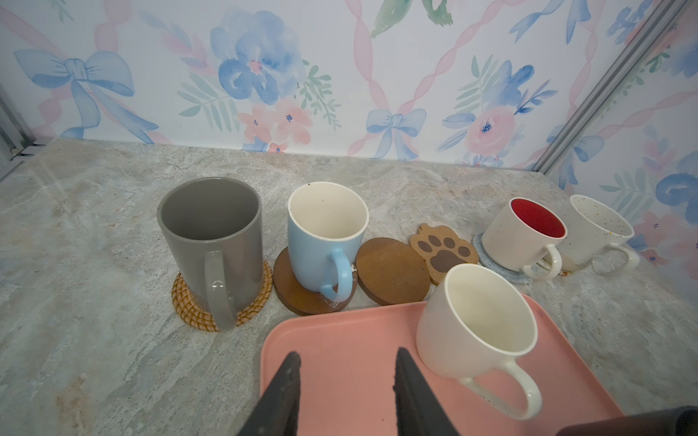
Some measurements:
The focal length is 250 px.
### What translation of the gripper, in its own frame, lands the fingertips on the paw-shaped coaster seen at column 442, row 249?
16.6 centimetres right, 12.7 centimetres down, 27.8 centimetres forward.

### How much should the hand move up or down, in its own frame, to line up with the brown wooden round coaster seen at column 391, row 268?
12.2 centimetres down.

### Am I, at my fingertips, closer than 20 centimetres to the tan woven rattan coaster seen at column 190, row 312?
Nope.

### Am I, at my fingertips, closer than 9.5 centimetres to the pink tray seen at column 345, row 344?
Nope.

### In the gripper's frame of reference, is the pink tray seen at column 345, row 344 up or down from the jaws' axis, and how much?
14.6 centimetres down.

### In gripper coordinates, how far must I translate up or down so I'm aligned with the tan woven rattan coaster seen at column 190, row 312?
10.9 centimetres down.

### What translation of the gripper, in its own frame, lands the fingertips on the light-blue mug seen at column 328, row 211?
1.5 centimetres left, 3.2 centimetres down, 20.7 centimetres forward.

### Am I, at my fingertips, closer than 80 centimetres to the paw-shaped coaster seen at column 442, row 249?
Yep.

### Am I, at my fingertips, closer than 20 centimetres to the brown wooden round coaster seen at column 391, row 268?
Nope.

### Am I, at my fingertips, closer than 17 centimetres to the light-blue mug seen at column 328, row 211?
Nope.

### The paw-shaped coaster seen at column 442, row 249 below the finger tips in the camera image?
Nope.

